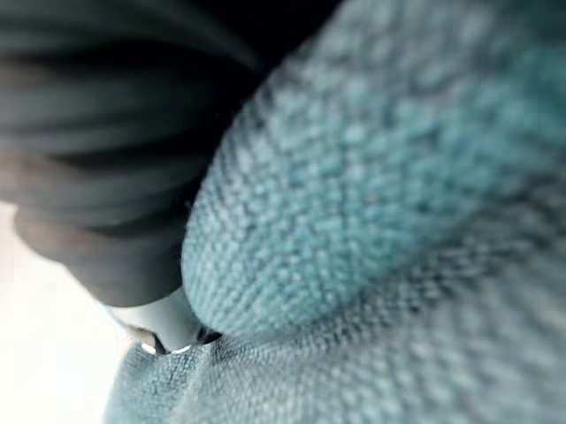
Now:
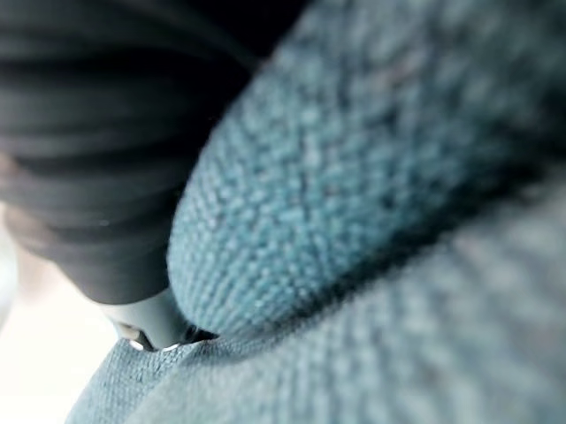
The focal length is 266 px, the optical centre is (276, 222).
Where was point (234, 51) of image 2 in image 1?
on the gripper
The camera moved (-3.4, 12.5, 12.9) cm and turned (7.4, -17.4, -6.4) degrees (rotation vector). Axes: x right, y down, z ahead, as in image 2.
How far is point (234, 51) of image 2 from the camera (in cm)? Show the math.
In image 1: it moves with the camera, so can't triangulate
Estimated depth ≈ 3.8 cm
